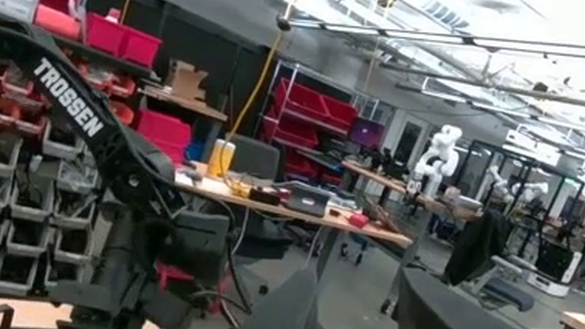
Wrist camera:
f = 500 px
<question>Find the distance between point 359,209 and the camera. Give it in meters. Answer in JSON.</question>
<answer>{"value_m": 3.196}</answer>
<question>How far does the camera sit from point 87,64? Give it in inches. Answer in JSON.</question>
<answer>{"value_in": 81.9}</answer>
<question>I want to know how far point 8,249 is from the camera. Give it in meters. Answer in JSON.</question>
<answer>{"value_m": 2.055}</answer>
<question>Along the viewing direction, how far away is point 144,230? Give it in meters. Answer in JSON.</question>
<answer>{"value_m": 0.542}</answer>
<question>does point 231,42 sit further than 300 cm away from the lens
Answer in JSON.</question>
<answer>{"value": true}</answer>
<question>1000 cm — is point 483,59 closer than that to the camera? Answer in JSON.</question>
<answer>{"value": true}</answer>
